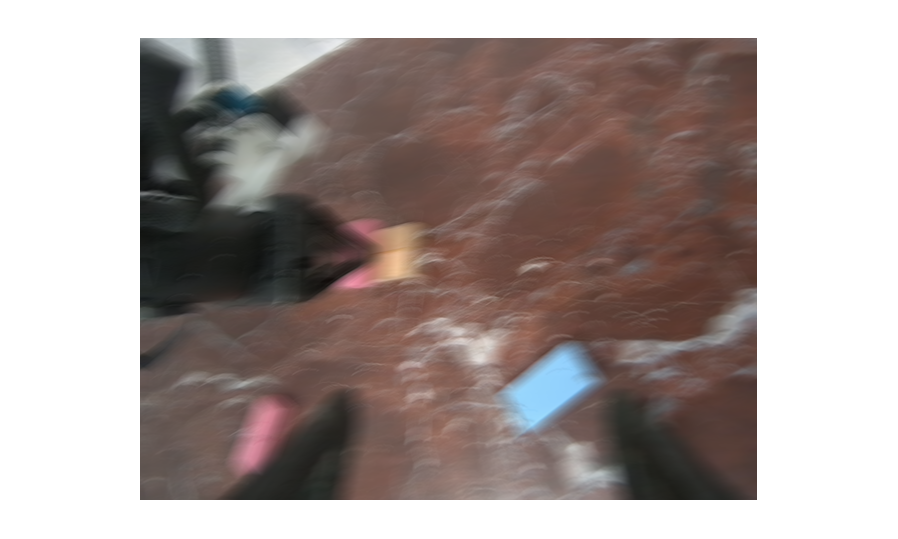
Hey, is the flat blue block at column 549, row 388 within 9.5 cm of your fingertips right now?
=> no
